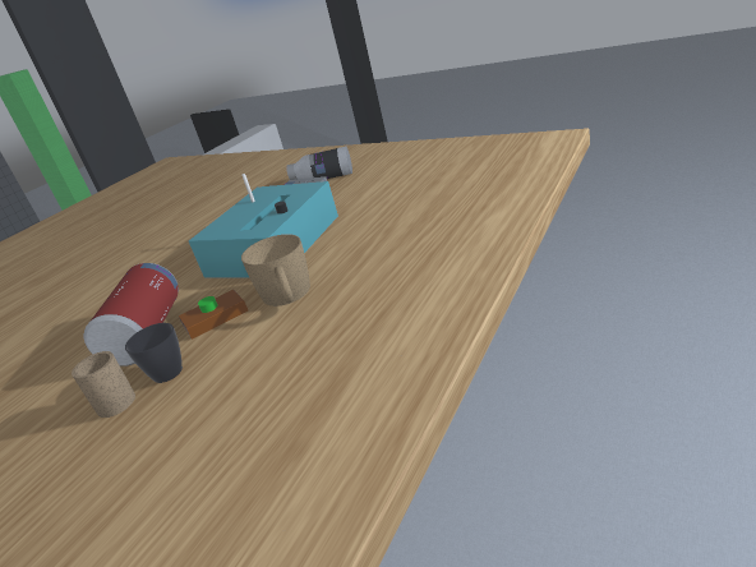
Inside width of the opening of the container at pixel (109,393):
0.032 meters
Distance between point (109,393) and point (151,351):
0.052 meters
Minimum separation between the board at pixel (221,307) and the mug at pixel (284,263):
0.018 meters
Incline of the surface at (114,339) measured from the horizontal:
90°
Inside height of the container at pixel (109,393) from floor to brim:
0.045 meters
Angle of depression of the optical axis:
30°
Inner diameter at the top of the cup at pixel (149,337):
0.046 meters
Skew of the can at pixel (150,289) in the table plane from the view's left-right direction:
87°
